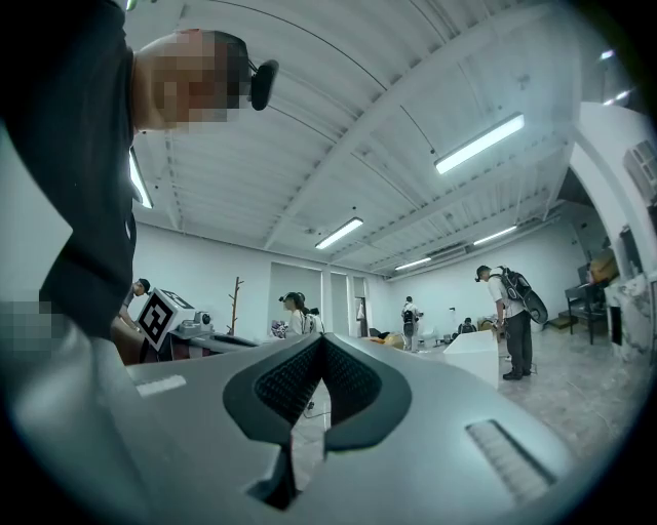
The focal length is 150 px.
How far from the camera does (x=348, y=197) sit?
2.235m

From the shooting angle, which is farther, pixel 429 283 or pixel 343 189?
pixel 429 283

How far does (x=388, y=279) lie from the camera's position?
17.426ft

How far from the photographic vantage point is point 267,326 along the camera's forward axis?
3.029 m

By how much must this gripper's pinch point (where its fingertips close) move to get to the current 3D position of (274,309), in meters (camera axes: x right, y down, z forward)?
(-1.159, 1.094, 3.184)

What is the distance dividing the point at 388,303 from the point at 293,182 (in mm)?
5072

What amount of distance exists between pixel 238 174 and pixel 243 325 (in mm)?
2692

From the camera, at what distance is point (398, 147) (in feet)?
4.710

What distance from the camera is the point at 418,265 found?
15.138 feet

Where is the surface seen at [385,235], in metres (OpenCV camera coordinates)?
(1.214, -0.472, 3.070)

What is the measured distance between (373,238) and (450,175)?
191.6 centimetres

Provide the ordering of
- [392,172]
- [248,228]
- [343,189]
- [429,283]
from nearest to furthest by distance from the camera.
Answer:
1. [392,172]
2. [343,189]
3. [248,228]
4. [429,283]

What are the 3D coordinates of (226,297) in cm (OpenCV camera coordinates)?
(-199.0, 79.2, 272.4)

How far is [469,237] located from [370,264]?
308.3 cm

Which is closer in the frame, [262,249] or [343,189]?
[343,189]

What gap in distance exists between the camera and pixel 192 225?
2537 mm

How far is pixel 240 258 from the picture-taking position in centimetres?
316.4

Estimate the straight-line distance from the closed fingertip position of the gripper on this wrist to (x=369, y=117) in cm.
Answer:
163.8

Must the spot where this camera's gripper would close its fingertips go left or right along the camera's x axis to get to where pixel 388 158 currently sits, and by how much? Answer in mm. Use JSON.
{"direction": "right", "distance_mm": 743}

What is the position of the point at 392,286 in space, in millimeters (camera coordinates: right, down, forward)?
(2457, 1063, 5470)

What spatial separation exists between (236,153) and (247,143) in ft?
0.670

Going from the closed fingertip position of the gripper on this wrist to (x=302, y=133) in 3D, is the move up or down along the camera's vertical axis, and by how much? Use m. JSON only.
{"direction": "up", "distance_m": 1.313}

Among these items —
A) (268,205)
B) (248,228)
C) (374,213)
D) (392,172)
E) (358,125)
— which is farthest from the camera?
(248,228)

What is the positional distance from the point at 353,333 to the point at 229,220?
4.401 meters

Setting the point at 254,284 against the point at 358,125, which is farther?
the point at 254,284

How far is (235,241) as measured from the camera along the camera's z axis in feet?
9.955

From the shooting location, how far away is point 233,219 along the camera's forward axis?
260.9 cm
